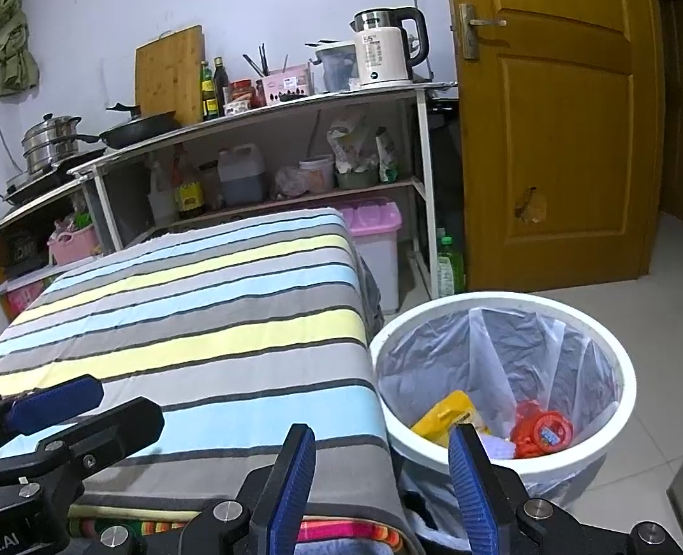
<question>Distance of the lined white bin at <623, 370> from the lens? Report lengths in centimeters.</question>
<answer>26</answer>
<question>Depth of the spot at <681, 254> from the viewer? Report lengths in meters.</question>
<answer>1.44</answer>
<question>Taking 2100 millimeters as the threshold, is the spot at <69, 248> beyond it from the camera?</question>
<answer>nope</answer>
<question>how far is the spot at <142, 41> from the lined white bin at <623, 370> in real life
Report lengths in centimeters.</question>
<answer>181</answer>
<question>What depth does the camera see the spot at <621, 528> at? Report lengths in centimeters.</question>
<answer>47</answer>
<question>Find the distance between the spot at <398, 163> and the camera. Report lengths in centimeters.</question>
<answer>139</answer>
